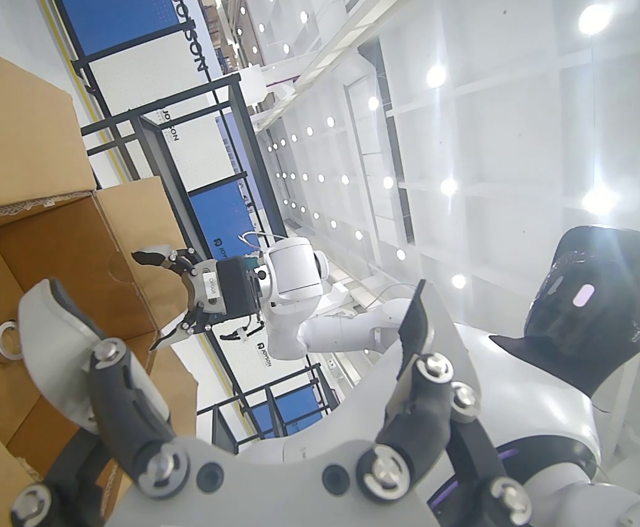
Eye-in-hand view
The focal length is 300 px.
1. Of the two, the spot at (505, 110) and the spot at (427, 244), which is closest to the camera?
spot at (505, 110)
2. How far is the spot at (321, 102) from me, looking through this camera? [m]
6.88
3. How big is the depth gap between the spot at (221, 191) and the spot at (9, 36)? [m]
1.53
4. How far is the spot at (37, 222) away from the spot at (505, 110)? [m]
5.15
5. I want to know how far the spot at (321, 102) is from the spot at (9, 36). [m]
6.26
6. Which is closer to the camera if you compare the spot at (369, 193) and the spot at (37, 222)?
spot at (37, 222)
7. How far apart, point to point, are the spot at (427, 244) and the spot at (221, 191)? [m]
4.42
